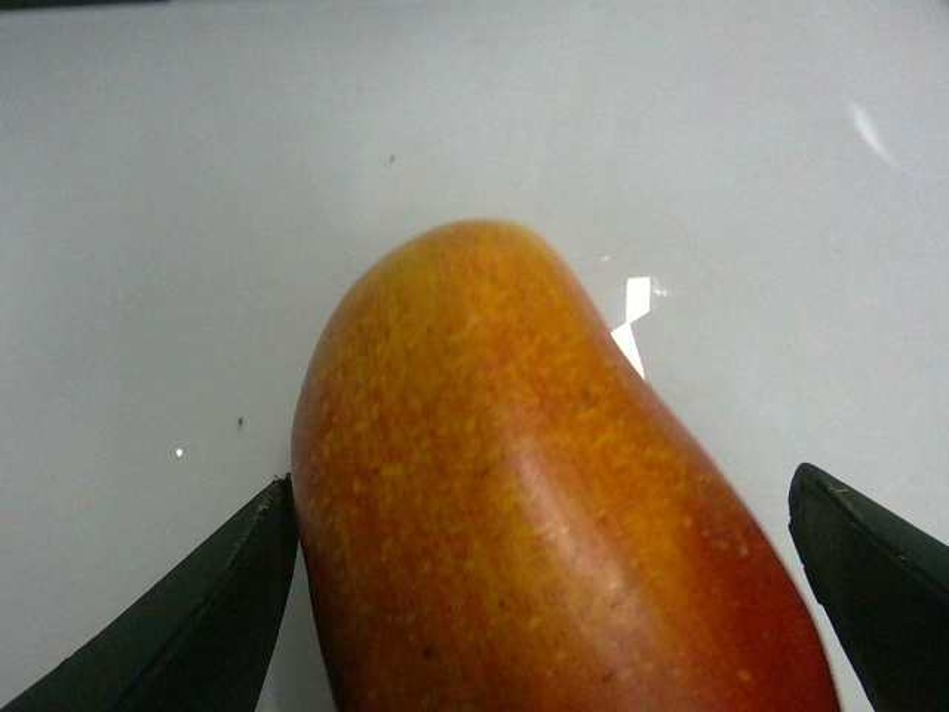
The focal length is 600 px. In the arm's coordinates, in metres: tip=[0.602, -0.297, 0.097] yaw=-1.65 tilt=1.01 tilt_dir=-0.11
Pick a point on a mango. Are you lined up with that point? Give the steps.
Mango: pixel (525, 542)
Spot straight below the gripper: (540, 504)
Gap right in the image ≈ -0.006 m
Gap up in the image ≈ -0.013 m
Image right, in the arm's axes = (cos(yaw), sin(yaw)) = (cos(-1.65), sin(-1.65)) = (-0.079, -0.997)
Image up, in the arm's axes = (-sin(yaw), cos(yaw)) = (0.997, -0.079)
Move = gap right * image right + gap up * image up = -0.006 * (-0.079, -0.997) + (-0.013) * (0.997, -0.079) = (-0.012, 0.007) m
Goal = tip + move = (0.602, -0.297) + (-0.012, 0.007) = (0.590, -0.290) m
Distance to move = sqrt((-0.012)^2 + 0.007^2) = 0.014 m
Lined up (within 0.02 m)? 0.014 < 0.02, so yes
